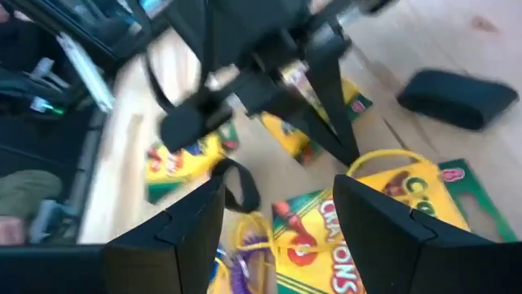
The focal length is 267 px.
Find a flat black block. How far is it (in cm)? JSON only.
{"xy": [461, 98], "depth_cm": 14.2}
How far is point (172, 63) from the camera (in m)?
0.430
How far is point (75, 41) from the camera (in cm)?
48.4
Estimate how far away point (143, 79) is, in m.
0.468
